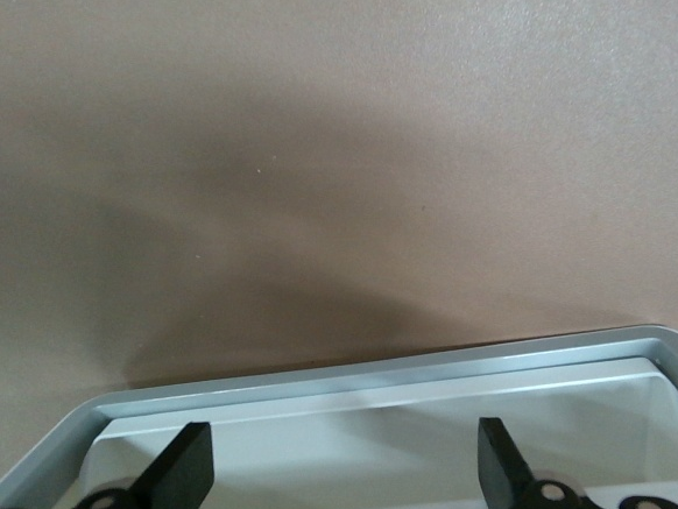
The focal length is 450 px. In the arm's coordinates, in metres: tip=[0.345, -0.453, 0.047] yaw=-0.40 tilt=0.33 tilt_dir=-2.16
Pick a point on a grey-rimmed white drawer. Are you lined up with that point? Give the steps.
Grey-rimmed white drawer: at (385, 376)
Going straight down, the gripper lands at: (348, 429)
Error right in the image ≈ 0.012 m
Error up in the image ≈ -0.007 m (measured parallel to the ground, though from here the point appears above the landing spot)
Image right, in the arm's axes = (cos(yaw), sin(yaw)) = (cos(-0.40), sin(-0.40)) = (0.921, -0.389)
Image up, in the arm's axes = (-sin(yaw), cos(yaw)) = (0.389, 0.921)
Move = error right × image right + error up × image up = 0.012 × (0.921, -0.389) + (-0.007) × (0.389, 0.921) = (0.008, -0.011) m
Goal = tip + move = (0.345, -0.453) + (0.008, -0.011) = (0.353, -0.464) m
Distance to move = √(0.008² + (-0.011)²) = 0.014 m
Lined up (within 0.02 m)? 0.014 < 0.02, so yes
